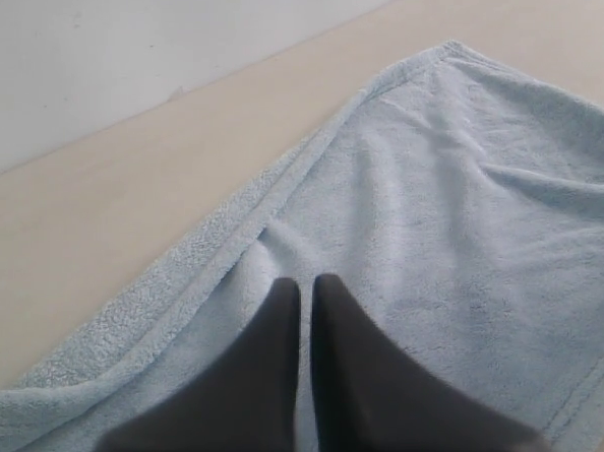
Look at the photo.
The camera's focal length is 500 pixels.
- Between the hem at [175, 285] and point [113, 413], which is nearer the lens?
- Point [113, 413].
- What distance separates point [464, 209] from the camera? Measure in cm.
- 38.7 centimeters.
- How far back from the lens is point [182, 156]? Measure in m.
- 0.487 meters.
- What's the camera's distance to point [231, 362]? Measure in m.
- 0.079 meters.
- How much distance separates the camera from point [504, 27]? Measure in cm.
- 62.7 centimeters.
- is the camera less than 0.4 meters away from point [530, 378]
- Yes.
